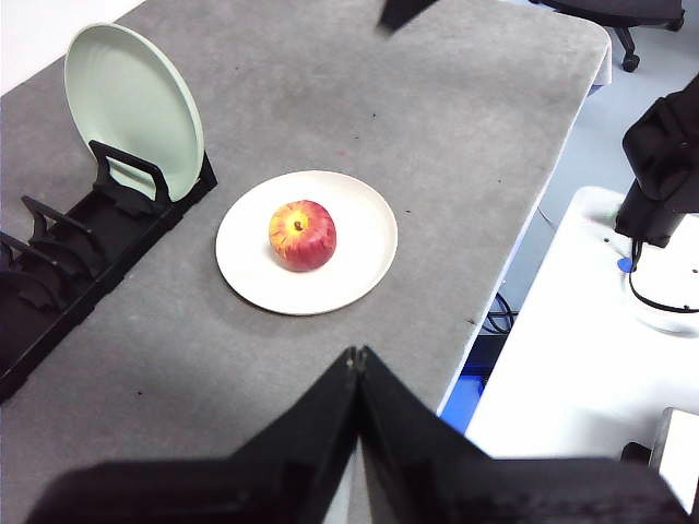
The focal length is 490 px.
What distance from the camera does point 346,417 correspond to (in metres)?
0.100

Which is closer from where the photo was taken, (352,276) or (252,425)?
(252,425)

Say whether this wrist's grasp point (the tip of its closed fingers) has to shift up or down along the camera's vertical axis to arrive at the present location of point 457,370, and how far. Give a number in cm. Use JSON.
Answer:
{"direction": "down", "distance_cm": 7.4}

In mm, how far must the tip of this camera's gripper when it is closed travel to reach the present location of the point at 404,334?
381

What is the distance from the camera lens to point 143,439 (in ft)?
1.478

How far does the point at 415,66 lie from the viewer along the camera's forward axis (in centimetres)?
75.5

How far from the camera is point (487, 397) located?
0.456 metres

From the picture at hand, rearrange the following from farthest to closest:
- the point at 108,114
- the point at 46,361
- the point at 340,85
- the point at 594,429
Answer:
the point at 340,85, the point at 108,114, the point at 46,361, the point at 594,429

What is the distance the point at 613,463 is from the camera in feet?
0.185

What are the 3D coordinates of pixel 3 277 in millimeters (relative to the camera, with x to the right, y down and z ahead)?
(-376, 16, 529)

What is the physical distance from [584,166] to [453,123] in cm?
135.2

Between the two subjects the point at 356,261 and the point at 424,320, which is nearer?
the point at 424,320

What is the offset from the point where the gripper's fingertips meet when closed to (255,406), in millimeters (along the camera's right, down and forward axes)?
(-97, 105, 339)

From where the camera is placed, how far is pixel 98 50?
531 millimetres

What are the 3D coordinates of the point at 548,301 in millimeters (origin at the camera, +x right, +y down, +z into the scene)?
(197, 40, 513)

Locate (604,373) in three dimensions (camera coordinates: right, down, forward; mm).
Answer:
(230, 104, 465)

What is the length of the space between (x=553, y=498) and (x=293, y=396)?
1.426 ft

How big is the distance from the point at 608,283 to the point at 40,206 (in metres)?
0.599

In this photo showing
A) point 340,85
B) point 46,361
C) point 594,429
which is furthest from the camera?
point 340,85

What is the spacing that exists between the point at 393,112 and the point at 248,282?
1.077 ft

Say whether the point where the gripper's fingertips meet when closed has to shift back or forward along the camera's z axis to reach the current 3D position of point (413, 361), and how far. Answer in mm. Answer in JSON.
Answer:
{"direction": "forward", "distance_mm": 358}

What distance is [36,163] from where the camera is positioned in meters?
0.667

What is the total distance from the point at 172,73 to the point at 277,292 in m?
0.237

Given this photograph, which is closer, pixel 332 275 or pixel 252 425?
pixel 252 425

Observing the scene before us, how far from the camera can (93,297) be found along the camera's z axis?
52.7 cm

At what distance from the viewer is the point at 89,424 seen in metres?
0.461

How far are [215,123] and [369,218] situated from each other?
0.284 m
